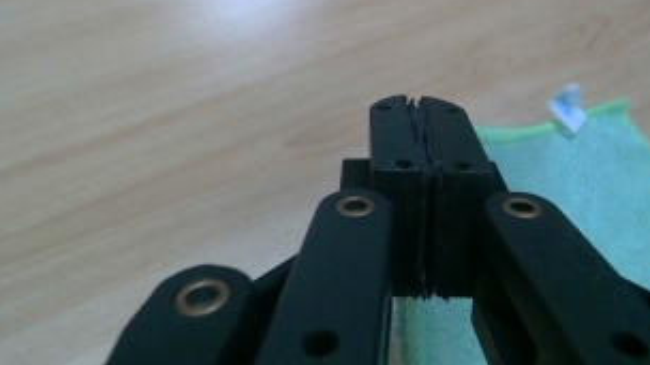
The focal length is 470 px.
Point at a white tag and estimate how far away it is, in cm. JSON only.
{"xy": [567, 109], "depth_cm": 28.3}
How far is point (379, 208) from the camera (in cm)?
7.7
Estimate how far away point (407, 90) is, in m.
0.275
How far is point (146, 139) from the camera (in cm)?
23.5
